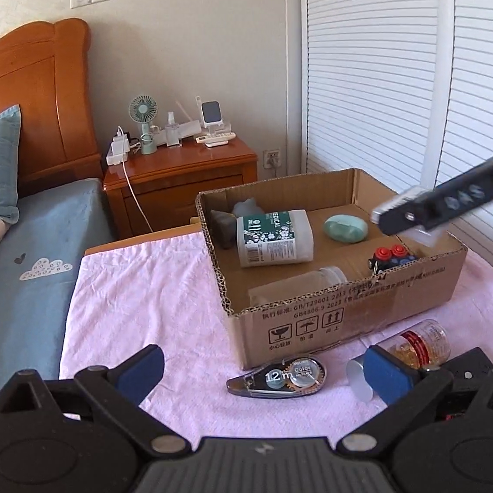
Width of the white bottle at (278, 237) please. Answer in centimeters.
about 8.4 centimeters
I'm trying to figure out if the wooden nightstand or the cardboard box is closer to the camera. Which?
the cardboard box
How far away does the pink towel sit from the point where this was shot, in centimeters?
about 37.4 centimeters
